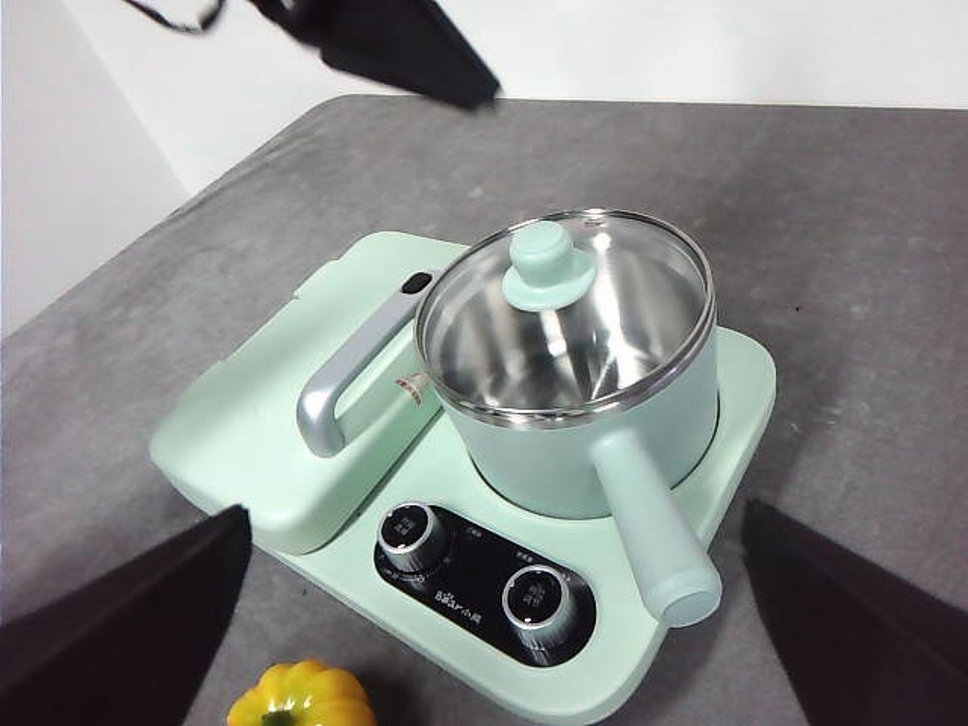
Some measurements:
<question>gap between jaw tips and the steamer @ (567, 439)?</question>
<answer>Around 7.6 in, I'd say.</answer>
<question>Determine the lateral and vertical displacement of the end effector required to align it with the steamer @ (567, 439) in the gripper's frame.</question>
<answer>Go 1.3 in to the right and 3.0 in down.</answer>
